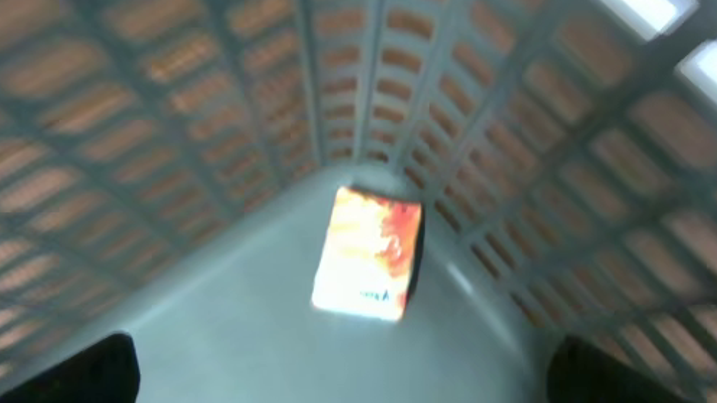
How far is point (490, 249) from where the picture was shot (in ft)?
0.906

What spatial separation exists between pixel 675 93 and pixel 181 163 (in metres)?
0.185

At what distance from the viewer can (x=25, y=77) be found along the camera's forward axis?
126 millimetres

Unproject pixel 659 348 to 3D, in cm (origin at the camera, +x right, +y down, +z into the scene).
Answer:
(12.7, 6.2, 20.3)

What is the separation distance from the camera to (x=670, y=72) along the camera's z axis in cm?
13.4

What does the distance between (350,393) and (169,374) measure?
109 millimetres

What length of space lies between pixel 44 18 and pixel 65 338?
227mm

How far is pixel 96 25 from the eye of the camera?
0.126 m

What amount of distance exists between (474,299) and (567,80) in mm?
167

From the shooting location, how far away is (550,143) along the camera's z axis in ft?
0.622

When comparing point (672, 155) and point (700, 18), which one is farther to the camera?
point (672, 155)

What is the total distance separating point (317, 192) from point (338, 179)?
1.7cm

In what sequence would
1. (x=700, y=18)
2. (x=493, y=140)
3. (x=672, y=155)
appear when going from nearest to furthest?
(x=700, y=18), (x=672, y=155), (x=493, y=140)

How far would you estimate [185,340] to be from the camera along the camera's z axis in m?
0.283

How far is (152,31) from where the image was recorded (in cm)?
14.0

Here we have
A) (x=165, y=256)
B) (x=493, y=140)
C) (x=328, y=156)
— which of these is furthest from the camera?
(x=328, y=156)

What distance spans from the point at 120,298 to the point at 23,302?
0.209 ft

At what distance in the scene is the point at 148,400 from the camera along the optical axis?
0.273m

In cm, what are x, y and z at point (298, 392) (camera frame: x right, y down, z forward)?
(-3.6, 11.2, 27.6)

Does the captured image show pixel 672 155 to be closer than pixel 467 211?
Yes

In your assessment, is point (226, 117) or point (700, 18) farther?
point (226, 117)

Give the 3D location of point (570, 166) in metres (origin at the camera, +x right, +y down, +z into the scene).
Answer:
(0.083, -0.014, 0.187)

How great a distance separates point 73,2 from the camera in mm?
117
